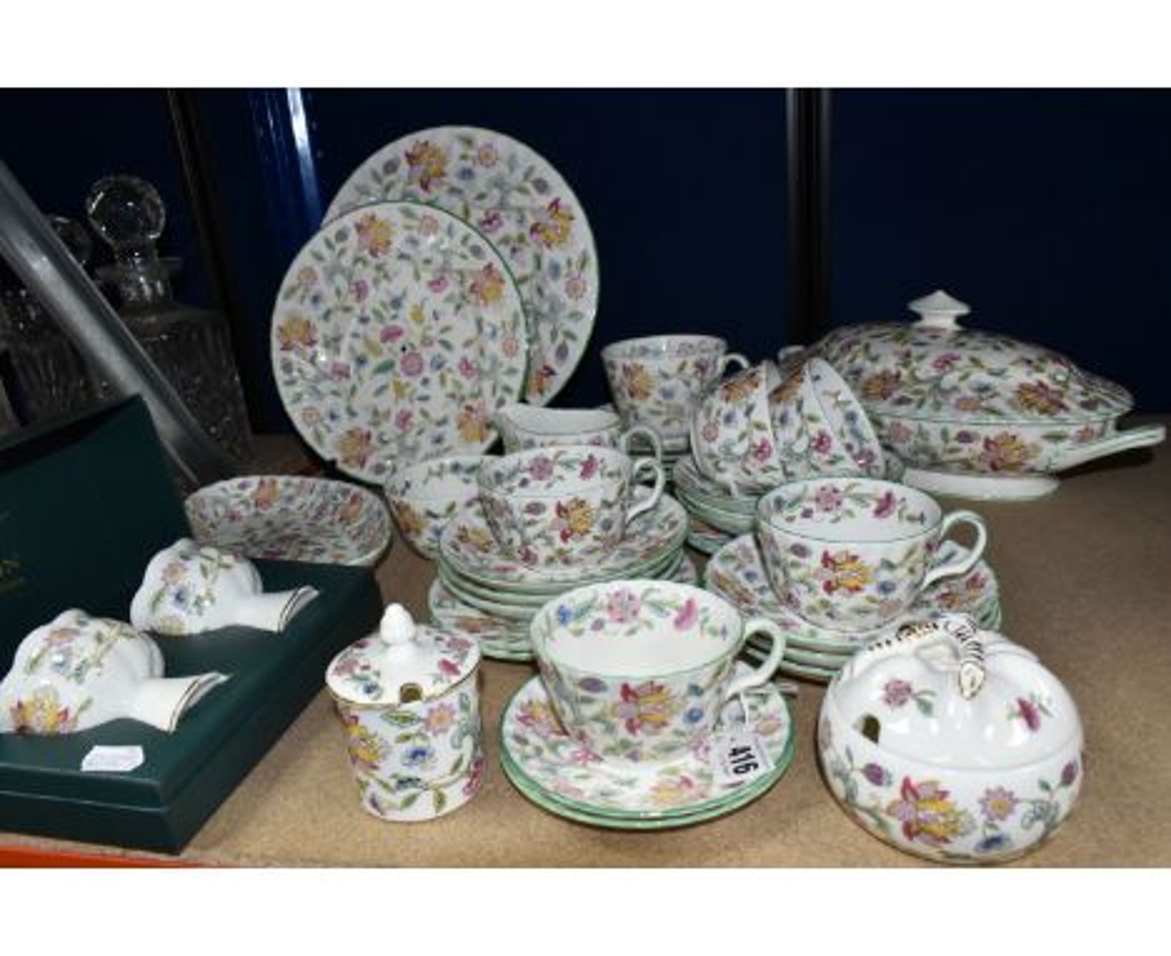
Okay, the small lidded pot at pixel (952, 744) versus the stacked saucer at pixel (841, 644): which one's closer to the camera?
the small lidded pot
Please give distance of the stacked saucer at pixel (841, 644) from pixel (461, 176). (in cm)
53cm
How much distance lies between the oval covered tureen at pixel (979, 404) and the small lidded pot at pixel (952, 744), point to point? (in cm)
37cm
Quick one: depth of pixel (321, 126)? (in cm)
126cm
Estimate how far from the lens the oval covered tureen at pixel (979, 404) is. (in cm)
105cm
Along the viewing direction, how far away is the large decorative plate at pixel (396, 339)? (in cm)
116cm
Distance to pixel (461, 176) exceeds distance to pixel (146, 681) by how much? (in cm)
36cm
